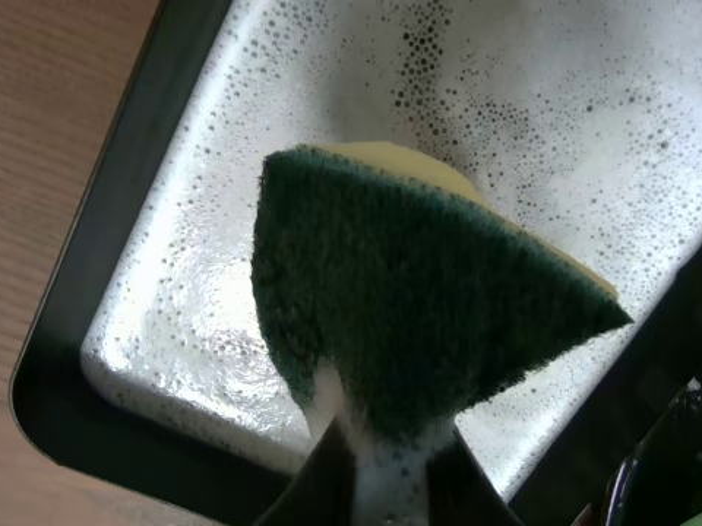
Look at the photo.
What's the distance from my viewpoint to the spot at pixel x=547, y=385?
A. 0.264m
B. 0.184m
B
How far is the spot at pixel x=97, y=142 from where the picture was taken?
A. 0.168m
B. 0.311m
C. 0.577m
A
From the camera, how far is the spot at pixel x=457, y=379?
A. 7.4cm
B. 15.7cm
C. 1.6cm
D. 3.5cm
A
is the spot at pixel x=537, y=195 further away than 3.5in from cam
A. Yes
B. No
A
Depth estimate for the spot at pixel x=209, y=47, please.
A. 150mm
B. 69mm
A
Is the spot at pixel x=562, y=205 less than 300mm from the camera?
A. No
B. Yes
B
